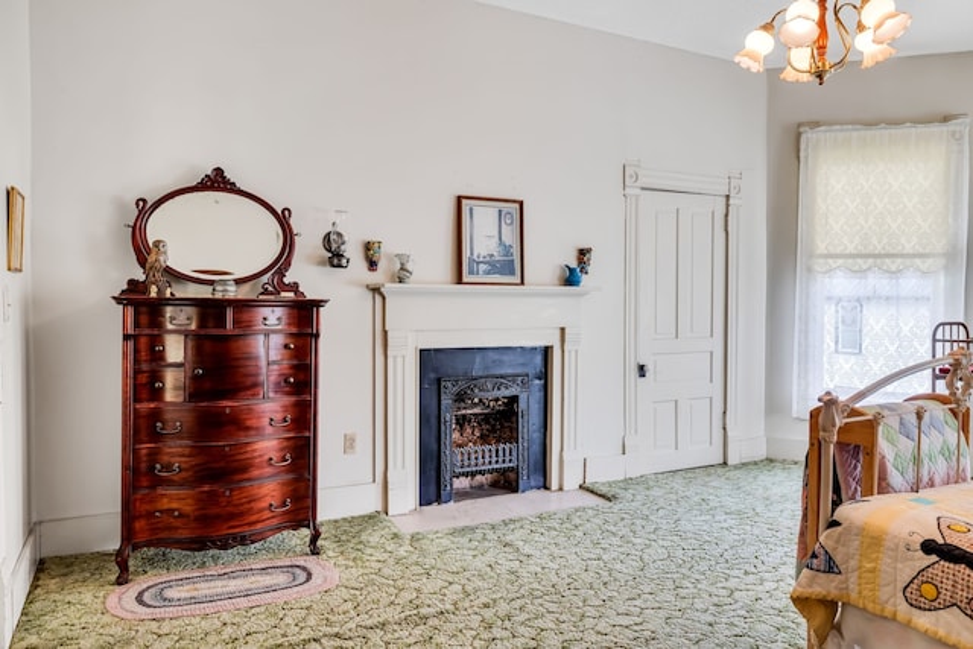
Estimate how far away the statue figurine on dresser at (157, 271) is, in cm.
294.3
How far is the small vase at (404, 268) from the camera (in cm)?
373.8
